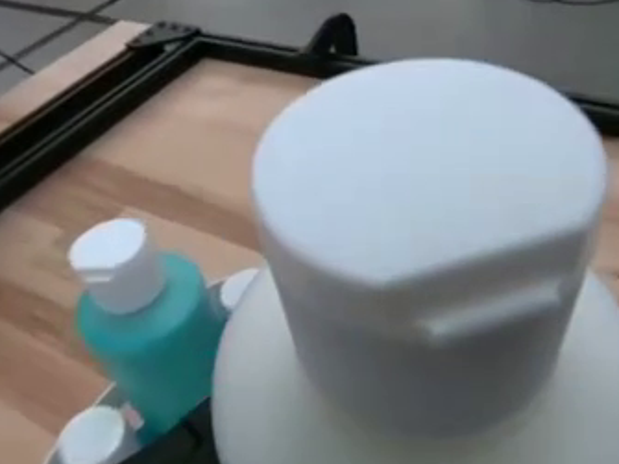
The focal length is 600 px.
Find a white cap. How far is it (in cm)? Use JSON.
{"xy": [431, 161], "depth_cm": 4.2}
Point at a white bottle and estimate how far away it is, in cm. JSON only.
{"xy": [435, 415], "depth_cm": 4.7}
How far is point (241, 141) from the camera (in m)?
0.54
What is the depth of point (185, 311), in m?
0.22
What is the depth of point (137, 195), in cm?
50.1
